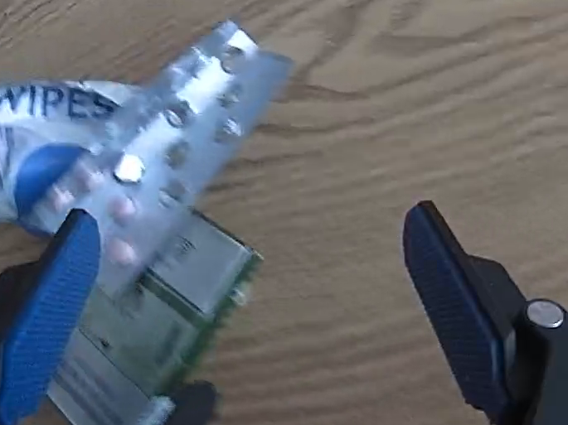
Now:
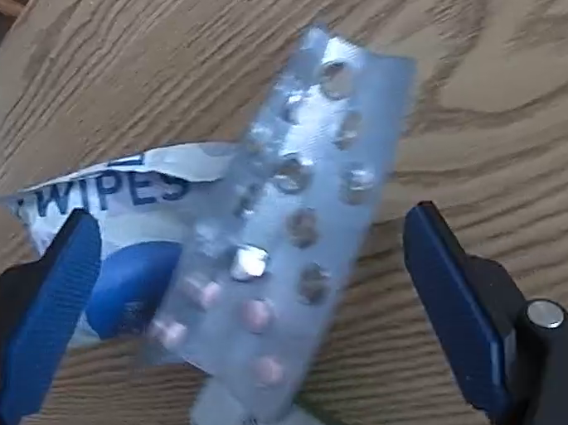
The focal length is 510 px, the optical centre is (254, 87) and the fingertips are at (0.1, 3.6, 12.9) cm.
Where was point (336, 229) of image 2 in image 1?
[202, 158]
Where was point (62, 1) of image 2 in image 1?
out of view
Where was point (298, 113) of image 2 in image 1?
[200, 71]
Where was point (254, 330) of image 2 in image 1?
[119, 219]
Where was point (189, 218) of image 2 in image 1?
[107, 132]
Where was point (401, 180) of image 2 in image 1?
[265, 130]
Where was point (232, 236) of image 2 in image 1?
[123, 145]
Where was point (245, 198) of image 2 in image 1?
[142, 116]
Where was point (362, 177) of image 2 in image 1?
[233, 127]
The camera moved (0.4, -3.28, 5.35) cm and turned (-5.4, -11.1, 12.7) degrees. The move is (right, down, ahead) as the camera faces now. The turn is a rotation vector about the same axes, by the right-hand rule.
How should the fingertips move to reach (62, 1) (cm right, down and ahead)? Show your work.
Match in image 1: out of view, so can't triangulate
Depth by eye ≈ 29.8 cm
Right of the camera ≈ -11.9 cm
Down from the camera ≈ -5.4 cm
Offset = (right, down, depth) - fingertips = (-11.9, -5.4, 29.8) - (0.1, 3.6, 12.9) = (-12.0, -9.0, 16.9) cm
Between the fingers? no
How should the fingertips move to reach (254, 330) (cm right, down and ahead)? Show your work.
Match in image 1: (119, 219)
Lens distortion: too large to triangulate
Depth by eye ≈ 12.5 cm
Right of the camera ≈ 0.0 cm
Down from the camera ≈ 6.5 cm
Offset = (right, down, depth) - fingertips = (0.0, 6.5, 12.5) - (0.1, 3.6, 12.9) = (-0.1, 2.9, -0.4) cm
Between the fingers? no
